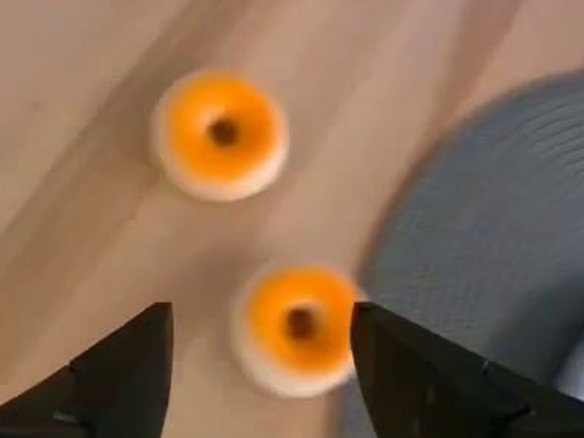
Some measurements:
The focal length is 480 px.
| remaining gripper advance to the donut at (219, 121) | 8 cm. |
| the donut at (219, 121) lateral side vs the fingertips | Left. |
